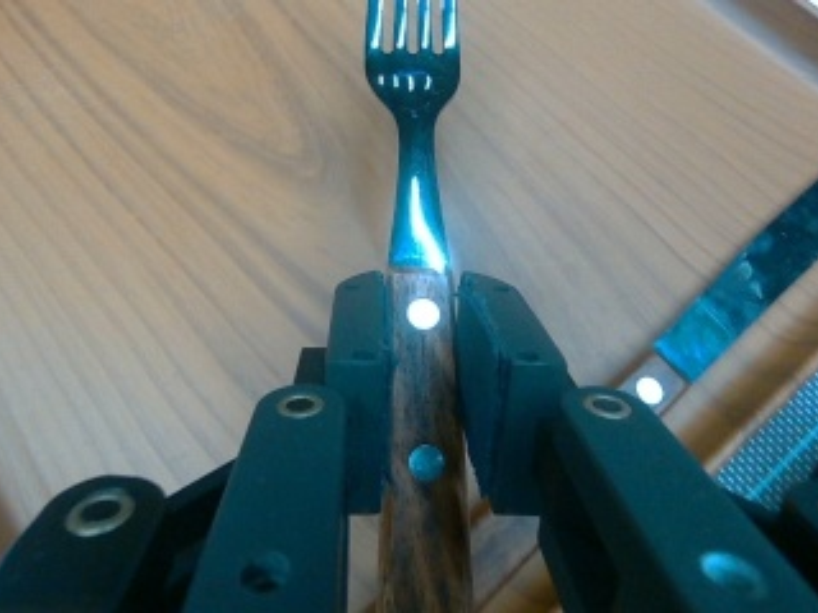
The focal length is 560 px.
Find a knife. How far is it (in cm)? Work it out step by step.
Position in the image: (809, 226)
Opposite edges: (745, 249), (786, 290)
Size in pixels = sqrt((786 - 745)^2 + (290 - 249)^2) = 58 px
True size: about 1.4 cm
Distance = focal length * true size / size in pixels = 560 * 1.4 / 58 = 13.5 cm
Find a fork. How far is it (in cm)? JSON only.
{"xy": [412, 70], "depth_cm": 12.4}
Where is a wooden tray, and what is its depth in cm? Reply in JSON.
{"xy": [116, 164], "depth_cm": 16.0}
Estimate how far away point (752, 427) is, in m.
0.127
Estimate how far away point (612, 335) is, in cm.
14.2
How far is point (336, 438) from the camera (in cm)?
6.7
